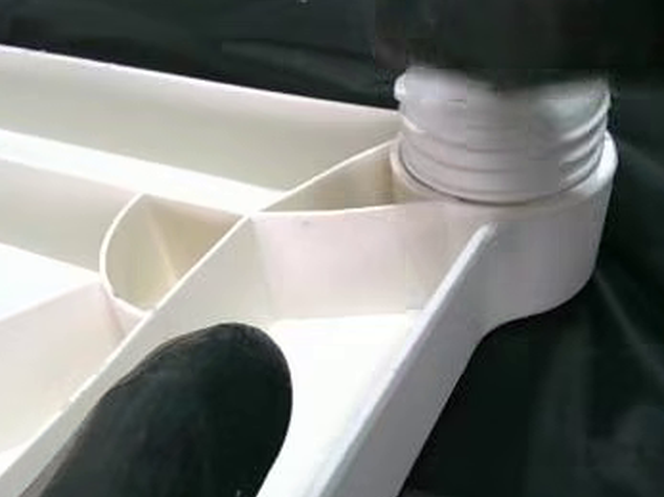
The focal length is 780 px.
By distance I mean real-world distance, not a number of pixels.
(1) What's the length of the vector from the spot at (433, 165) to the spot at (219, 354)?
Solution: 105 millimeters
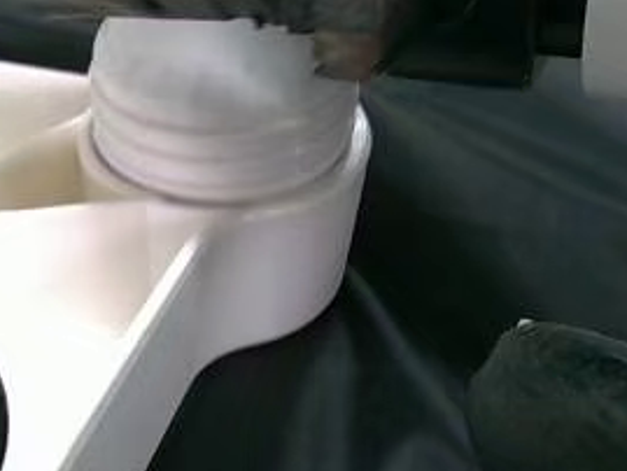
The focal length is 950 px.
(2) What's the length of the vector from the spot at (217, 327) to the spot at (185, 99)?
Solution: 46 millimeters
